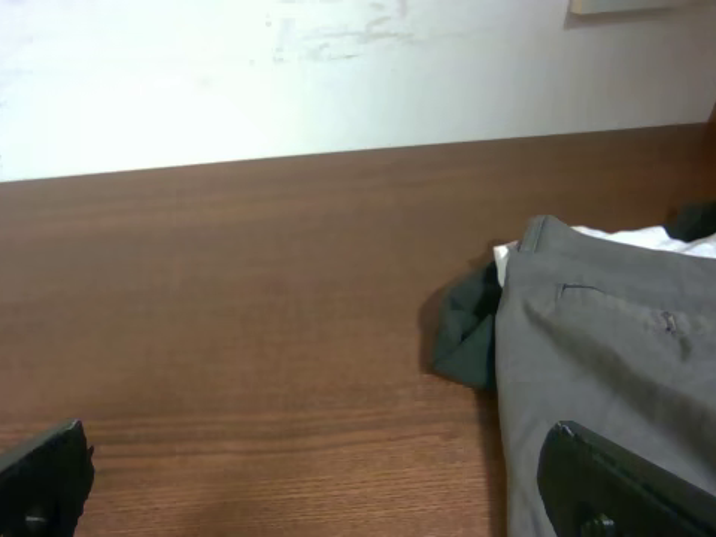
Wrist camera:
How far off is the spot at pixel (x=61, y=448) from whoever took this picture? The spot at pixel (x=61, y=448) sits about 3.2 inches away.
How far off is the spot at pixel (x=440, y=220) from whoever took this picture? The spot at pixel (x=440, y=220) sits about 19.0 inches away.
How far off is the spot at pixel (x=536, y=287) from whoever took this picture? The spot at pixel (x=536, y=287) sits about 13.0 inches away.
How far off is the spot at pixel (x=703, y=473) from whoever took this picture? The spot at pixel (x=703, y=473) sits about 9.3 inches away.
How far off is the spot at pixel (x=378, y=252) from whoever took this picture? The spot at pixel (x=378, y=252) sits about 17.2 inches away.
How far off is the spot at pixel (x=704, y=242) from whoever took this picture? The spot at pixel (x=704, y=242) sits about 16.6 inches away.
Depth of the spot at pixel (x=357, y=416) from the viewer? Approximately 11.6 inches.
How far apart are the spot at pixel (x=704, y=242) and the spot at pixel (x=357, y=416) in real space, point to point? Somewhere around 13.0 inches.
